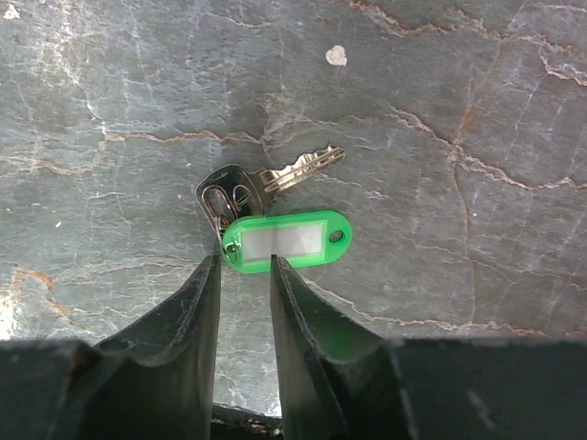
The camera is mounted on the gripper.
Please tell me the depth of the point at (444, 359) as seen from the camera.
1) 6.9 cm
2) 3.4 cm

2

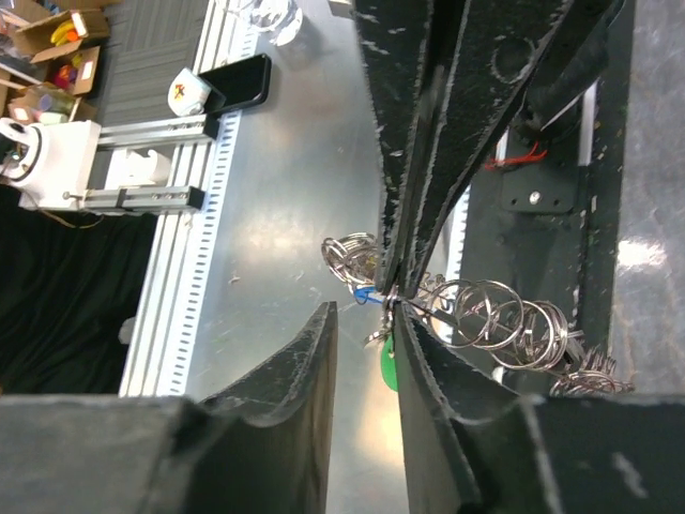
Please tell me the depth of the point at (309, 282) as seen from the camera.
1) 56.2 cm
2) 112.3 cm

1

